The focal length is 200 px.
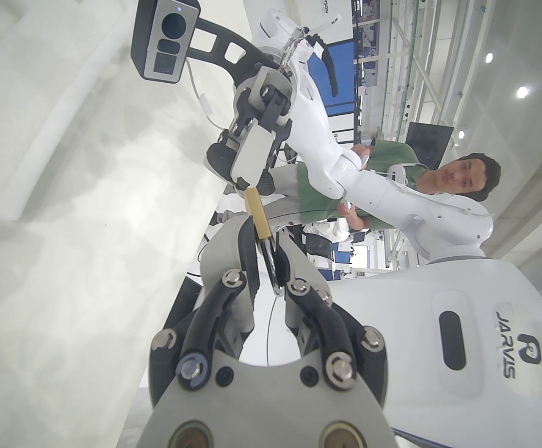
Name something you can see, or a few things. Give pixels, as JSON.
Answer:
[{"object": "silver shackle", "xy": [273, 271]}]

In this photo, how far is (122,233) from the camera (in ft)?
0.934

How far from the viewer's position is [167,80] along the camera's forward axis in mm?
172

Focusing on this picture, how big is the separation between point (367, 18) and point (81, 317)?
6109mm

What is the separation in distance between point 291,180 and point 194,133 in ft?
2.572

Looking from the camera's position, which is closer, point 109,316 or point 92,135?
point 92,135

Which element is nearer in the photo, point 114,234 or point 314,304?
point 314,304

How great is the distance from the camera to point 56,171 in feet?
0.682

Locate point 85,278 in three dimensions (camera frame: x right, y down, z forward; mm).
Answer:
(-228, 57, 242)

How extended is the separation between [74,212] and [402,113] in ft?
21.524

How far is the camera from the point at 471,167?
2.492 ft

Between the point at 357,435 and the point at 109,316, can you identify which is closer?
the point at 357,435

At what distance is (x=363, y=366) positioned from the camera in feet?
0.211

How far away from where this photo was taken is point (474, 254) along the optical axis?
33.5cm

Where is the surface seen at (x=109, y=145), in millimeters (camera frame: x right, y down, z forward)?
(-211, -116, 259)

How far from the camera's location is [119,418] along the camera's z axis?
11.00 inches

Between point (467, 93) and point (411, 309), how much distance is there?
18.369 ft

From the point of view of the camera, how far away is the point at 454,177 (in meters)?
0.795
